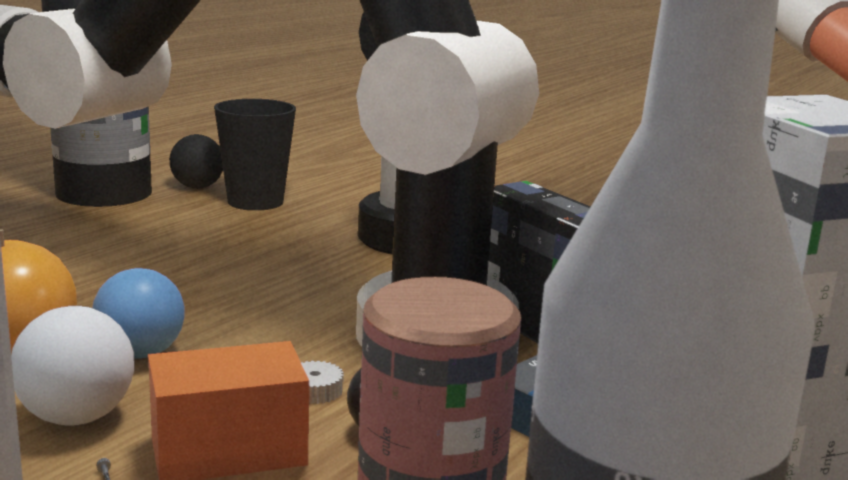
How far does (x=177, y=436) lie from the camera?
51.2cm

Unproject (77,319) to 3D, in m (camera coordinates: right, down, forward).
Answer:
(-0.187, 0.043, 0.549)

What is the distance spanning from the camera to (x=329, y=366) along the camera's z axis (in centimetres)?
62.7

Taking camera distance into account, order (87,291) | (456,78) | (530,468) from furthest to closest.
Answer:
1. (87,291)
2. (456,78)
3. (530,468)

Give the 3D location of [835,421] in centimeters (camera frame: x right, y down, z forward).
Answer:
(18.9, 8.3, 46.9)

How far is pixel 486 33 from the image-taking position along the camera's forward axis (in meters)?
0.634

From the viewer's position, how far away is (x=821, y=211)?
42.3 cm

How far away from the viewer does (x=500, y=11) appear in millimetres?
2499

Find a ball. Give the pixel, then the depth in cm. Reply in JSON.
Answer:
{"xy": [72, 365], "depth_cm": 53.5}

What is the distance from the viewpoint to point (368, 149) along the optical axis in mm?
1174

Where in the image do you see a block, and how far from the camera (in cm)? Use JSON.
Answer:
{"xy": [228, 411], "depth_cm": 51.7}

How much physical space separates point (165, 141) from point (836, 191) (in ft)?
2.882

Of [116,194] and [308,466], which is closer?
[308,466]

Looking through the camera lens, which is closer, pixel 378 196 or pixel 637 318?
pixel 637 318

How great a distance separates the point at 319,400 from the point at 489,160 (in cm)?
18.0

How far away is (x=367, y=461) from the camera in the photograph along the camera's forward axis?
48.5cm

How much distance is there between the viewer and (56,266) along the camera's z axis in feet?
2.045

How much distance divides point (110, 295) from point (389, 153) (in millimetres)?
191

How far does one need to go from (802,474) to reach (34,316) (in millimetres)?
430
